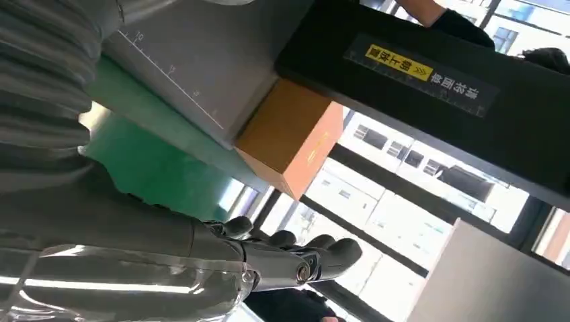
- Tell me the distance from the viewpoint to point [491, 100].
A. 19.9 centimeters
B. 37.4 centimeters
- B.
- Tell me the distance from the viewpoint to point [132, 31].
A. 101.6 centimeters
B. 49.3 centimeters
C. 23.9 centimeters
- C.
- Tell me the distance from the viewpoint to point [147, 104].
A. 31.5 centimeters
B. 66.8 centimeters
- A.
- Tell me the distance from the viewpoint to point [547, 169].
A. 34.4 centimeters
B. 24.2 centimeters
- A.
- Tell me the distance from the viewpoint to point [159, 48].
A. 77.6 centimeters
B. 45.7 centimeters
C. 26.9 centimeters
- C.
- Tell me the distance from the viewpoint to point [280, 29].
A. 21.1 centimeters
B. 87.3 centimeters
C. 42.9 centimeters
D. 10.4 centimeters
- C.
